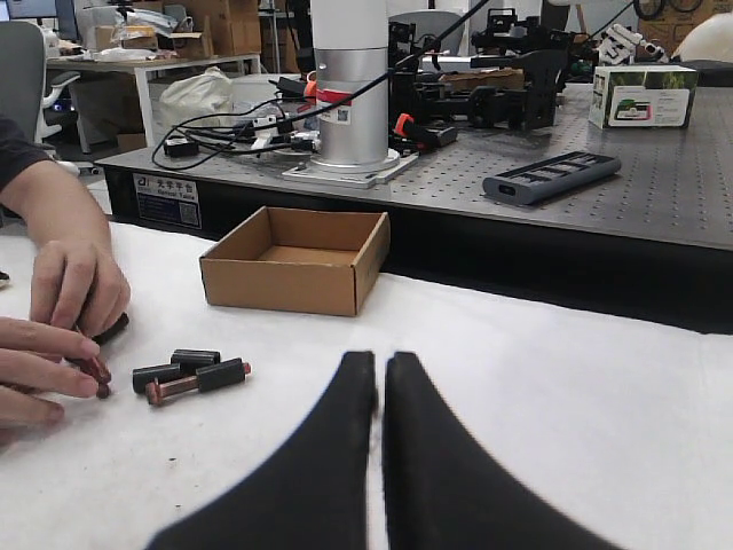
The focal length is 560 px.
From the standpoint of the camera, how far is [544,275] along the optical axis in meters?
0.60

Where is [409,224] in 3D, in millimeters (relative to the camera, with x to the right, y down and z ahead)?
(46, -30, 638)

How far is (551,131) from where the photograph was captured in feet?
3.12

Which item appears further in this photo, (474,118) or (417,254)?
(474,118)

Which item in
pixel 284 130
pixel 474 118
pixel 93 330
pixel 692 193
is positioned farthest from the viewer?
pixel 474 118

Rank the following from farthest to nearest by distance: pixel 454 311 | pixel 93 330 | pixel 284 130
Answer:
1. pixel 284 130
2. pixel 454 311
3. pixel 93 330

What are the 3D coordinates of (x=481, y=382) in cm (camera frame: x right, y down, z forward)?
(8.8, 10.3, 44.0)

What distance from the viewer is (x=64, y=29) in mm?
3404

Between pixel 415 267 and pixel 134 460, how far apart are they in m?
0.37

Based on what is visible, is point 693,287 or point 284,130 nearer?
point 693,287

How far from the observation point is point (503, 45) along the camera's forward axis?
106.5 cm

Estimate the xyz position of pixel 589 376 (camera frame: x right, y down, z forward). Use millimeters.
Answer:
(172, 98, 440)

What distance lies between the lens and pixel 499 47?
1077 millimetres

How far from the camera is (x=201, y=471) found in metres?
0.35

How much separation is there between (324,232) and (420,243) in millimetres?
111

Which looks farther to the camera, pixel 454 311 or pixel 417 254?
pixel 417 254

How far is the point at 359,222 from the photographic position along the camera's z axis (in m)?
0.62

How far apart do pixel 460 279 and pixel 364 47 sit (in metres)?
0.29

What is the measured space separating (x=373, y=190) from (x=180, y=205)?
0.26m

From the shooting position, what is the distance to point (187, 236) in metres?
0.72

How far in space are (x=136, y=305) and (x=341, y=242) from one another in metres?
0.22

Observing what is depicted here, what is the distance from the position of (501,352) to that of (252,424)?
8.44 inches

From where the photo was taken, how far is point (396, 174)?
73.4cm
